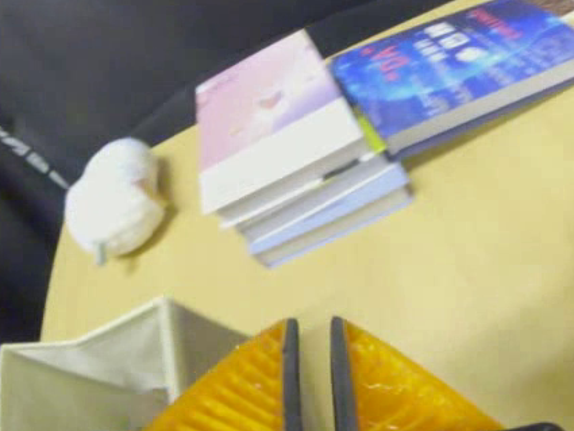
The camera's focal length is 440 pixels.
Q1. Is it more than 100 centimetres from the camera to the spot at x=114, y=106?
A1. no

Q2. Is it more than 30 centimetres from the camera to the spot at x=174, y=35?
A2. yes

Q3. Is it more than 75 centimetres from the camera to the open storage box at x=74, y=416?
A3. no

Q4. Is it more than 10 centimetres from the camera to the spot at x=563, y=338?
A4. yes

